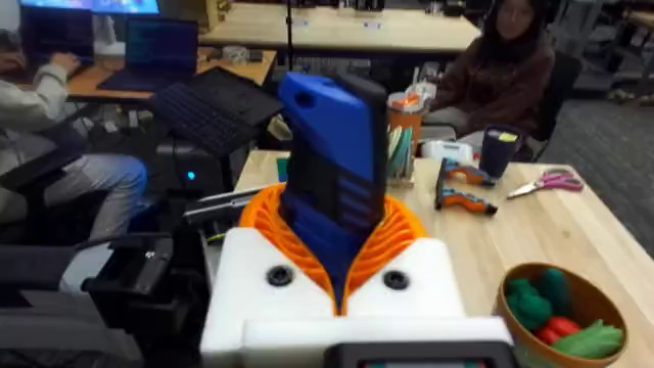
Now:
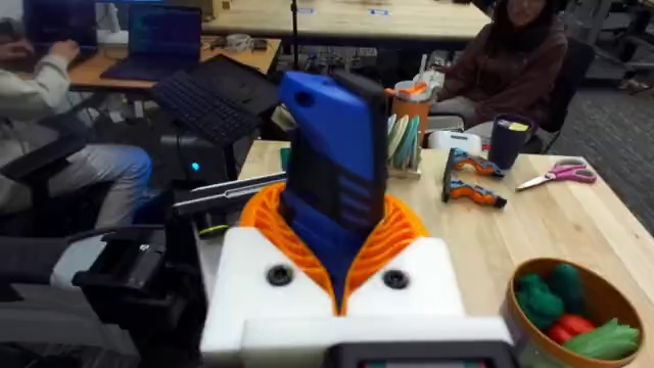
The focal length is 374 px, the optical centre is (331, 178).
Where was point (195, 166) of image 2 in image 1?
[191, 175]
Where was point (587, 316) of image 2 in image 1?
[574, 318]
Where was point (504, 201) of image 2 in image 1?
[495, 209]
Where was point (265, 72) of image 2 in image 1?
[260, 84]
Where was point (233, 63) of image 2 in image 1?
[229, 75]
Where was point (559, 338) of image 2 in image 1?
[548, 339]
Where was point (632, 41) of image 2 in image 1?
[617, 53]
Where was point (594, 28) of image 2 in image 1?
[581, 40]
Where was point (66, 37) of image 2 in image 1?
[66, 49]
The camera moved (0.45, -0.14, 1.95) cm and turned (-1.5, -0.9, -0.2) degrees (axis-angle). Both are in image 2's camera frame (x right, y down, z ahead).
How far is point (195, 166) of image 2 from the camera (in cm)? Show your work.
In image 1: (191, 175)
Lens distortion: small
Corrected for the turn = (191, 175) rotated by (1.5, 0.9, 0.2) degrees = (198, 165)
Disparity in x = 198 − 195 = 3 px, too small to triangulate
Depth ≈ 163.9 cm
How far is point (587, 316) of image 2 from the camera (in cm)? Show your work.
In image 1: (574, 318)
Lens distortion: small
Corrected for the turn = (574, 318) rotated by (1.5, 0.9, 0.2) degrees = (580, 309)
Disparity in x = 580 − 587 = -7 px, too small to triangulate
Depth ≈ 47.8 cm
